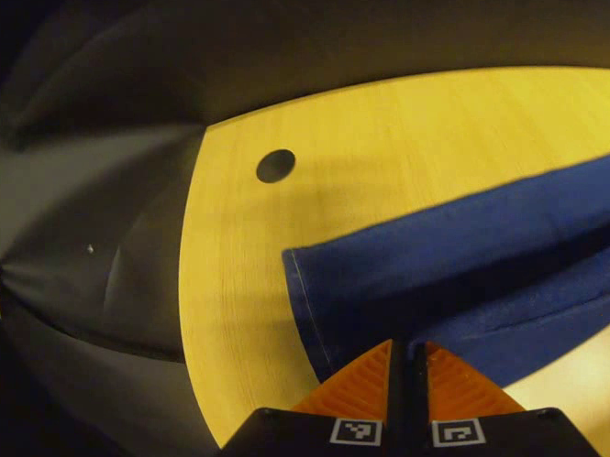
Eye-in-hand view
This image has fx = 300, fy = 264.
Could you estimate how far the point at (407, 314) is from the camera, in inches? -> Roughly 8.9in.
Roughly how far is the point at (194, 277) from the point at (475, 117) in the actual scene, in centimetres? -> Roughly 41.2cm.
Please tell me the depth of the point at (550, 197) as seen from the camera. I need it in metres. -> Roughly 0.211m.
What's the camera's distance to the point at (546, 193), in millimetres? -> Roughly 215mm.
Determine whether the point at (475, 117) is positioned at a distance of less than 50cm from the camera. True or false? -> True.
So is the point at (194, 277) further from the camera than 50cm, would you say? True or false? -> False.
